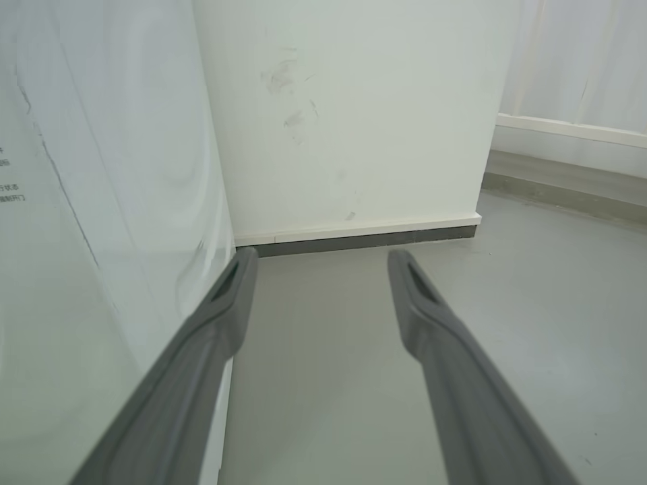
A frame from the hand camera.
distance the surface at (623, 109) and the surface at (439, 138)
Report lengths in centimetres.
92.5 cm.
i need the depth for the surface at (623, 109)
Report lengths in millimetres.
1202 mm.
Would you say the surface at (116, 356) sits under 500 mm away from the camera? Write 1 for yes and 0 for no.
1
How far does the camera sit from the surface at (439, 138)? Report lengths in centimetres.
84.2 cm.
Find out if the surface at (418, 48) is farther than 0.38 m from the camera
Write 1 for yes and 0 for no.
1
